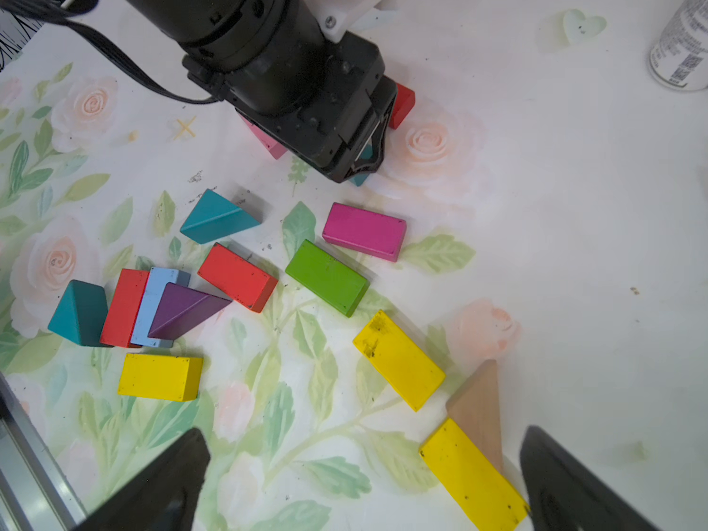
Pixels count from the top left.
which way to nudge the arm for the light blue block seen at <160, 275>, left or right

left

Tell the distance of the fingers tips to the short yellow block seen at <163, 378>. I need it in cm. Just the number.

21.4

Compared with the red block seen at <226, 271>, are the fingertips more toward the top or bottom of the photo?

Bottom

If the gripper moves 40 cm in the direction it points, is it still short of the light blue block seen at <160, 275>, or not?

No

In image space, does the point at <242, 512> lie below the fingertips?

Yes

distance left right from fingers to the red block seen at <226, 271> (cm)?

11.0 to the left

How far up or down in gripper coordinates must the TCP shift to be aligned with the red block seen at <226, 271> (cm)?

3.4 down

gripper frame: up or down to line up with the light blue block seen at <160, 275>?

down

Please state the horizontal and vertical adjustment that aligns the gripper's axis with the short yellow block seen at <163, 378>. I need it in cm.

15.3 to the left, 9.6 down

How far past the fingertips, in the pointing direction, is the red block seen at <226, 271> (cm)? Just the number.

16.0

